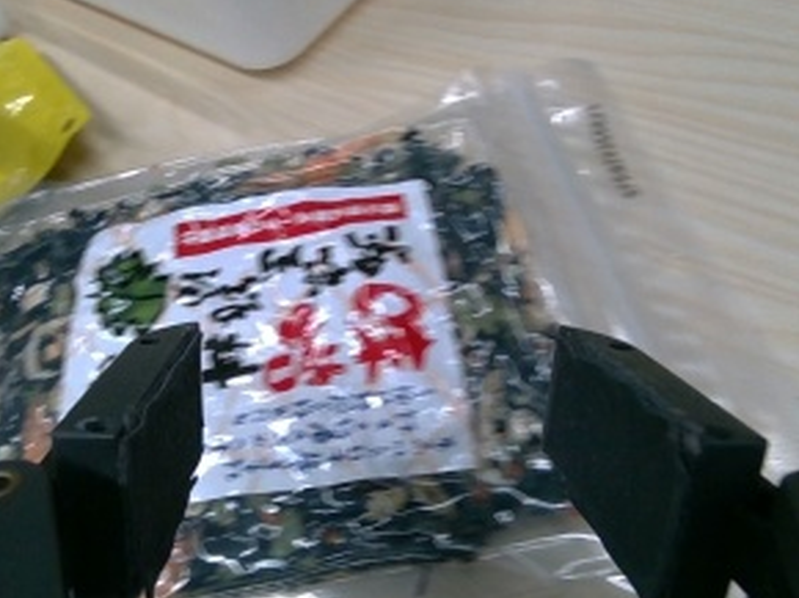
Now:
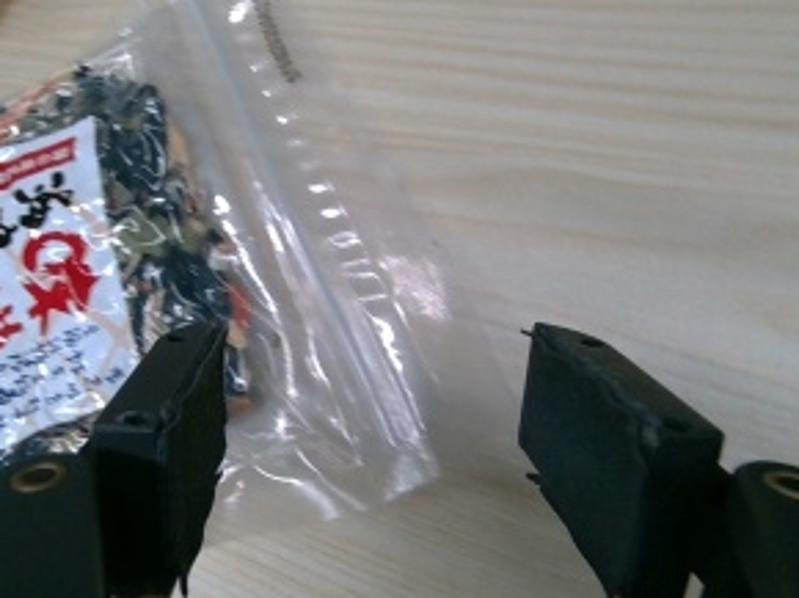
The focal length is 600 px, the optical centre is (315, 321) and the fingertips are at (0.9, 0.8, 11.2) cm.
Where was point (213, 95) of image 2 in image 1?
[544, 189]
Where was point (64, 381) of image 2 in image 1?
[391, 437]
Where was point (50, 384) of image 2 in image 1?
[376, 436]
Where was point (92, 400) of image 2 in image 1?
[421, 464]
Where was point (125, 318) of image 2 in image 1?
[462, 389]
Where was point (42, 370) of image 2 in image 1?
[368, 419]
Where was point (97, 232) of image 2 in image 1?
[434, 296]
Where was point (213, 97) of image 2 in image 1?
[547, 192]
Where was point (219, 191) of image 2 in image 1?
[554, 284]
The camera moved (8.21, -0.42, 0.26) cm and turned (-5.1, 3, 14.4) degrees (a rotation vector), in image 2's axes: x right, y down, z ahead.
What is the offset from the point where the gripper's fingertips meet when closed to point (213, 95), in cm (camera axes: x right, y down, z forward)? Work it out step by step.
Same point in image 1: (544, 189)
Lens distortion: small
Without the rotation = (544, 189) rotated by (5.1, -3, -14.4) degrees = (468, 85)
Disparity in x = 468 − 213 = 255 px
Pixels from centre = 468 − 315 = 153 px
Depth = (focal length × move right − pixels from centre × move ahead) / disparity = (600 × 8.21 − 153 × 0.26) / 255 = (4926 − 39.78) / 255 = 4886.22 / 255 = 19.2 cm
Right of the camera = (x − centre x) × depth / focal length = (213 − 315) × 19.2 / 600 = -3.3 cm
Down from the camera = (y − centre y) × depth / focal length = (95 − 321) × 19.2 / 600 = -7.2 cm
Offset = (right, down, depth) − fingertips = (-3.3, -7.2, 19.2) − (0.9, 0.8, 11.2) = (-4.2, -8.0, 8.0) cm
Would closing now pinch that exact spot? no
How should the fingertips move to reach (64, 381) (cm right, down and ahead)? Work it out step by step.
Same point in image 1: (391, 437)
Lens distortion: small
Without the rotation = (391, 437) rotated by (5.1, -3, -14.4) degrees = (378, 364)
Disparity in x = 378 − 64 = 314 px
Pixels from centre = 378 − 315 = 63 px
Depth = (focal length × move right − pixels from centre × move ahead) / disparity = (600 × 8.21 − 63 × 0.26) / 314 = (4926 − 16.38) / 314 = 4909.62 / 314 = 15.6 cm
Right of the camera = (x − centre x) × depth / focal length = (64 − 315) × 15.6 / 600 = -6.5 cm
Down from the camera = (y − centre y) × depth / focal length = (381 − 321) × 15.6 / 600 = 1.6 cm
Offset = (right, down, depth) − fingertips = (-6.5, 1.6, 15.6) − (0.9, 0.8, 11.2) = (-7.4, 0.8, 4.4) cm
Would closing now pinch that exact spot? no
